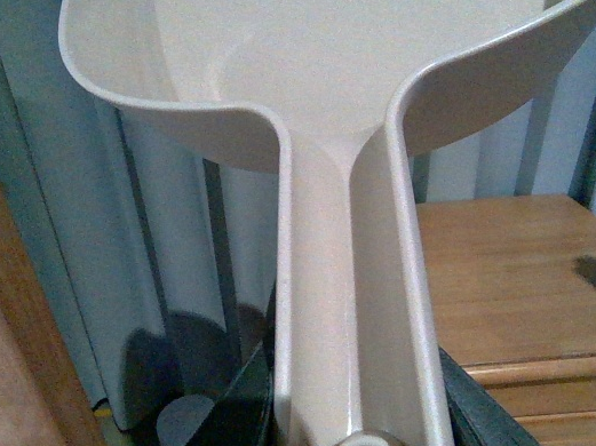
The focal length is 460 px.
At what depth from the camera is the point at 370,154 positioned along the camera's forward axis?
0.345ft

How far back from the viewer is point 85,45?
0.178 meters

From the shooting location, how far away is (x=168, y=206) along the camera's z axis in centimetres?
77.0

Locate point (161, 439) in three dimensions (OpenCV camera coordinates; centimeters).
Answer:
(-24.7, 39.3, 80.8)

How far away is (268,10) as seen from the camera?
21.4cm

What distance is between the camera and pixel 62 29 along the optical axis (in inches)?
6.79

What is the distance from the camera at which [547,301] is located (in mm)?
557

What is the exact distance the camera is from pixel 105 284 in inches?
33.35

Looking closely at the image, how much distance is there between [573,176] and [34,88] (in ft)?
2.973

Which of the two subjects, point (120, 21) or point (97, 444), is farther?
point (97, 444)

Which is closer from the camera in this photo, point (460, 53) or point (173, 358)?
point (460, 53)

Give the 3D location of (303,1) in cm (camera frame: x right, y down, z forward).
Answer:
(0.3, -10.0, 20.9)

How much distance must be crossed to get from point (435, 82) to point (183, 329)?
2.785ft

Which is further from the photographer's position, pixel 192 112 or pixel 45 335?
pixel 45 335

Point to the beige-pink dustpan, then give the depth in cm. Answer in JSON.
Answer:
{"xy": [346, 308], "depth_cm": 10.4}

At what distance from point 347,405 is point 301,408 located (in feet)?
0.068

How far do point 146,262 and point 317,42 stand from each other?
0.753 meters

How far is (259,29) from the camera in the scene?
213mm
